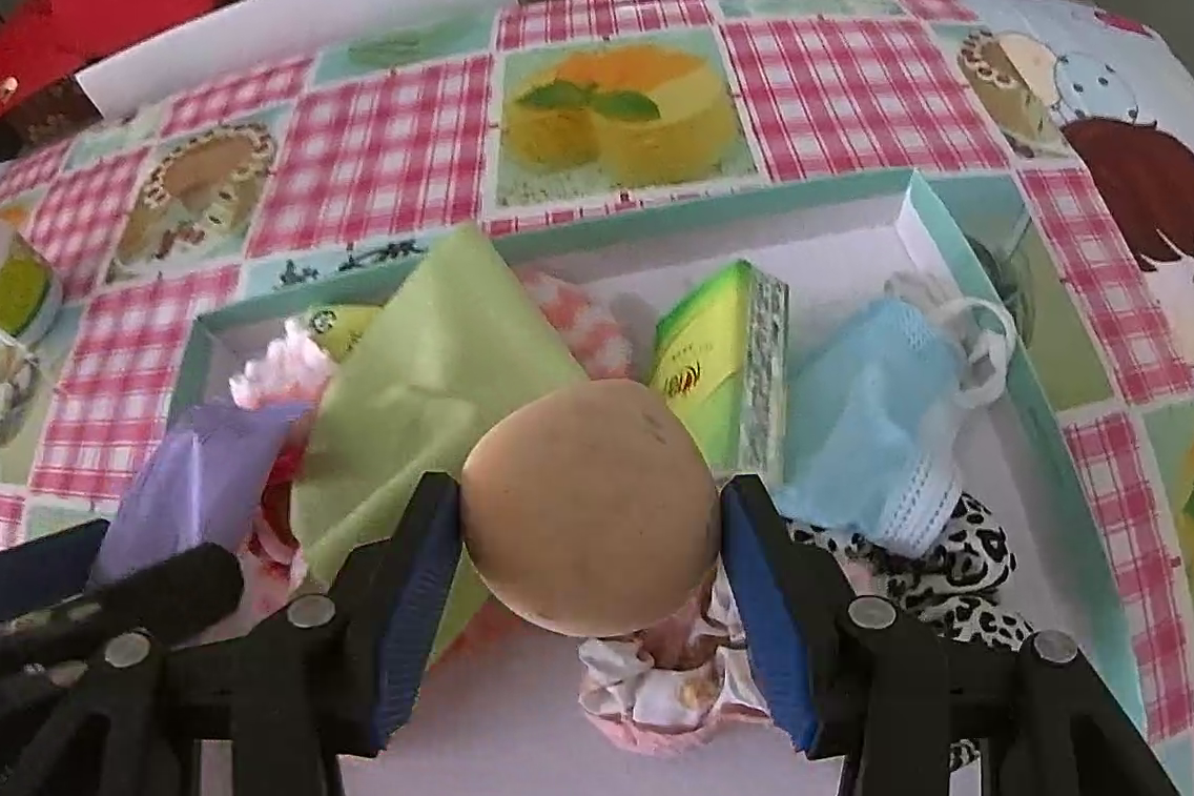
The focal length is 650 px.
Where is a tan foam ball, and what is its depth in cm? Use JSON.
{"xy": [594, 509], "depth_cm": 10.8}
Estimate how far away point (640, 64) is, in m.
0.316
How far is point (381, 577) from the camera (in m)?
0.084
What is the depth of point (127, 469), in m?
0.232
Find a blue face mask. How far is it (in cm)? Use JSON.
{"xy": [878, 420], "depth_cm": 15.6}
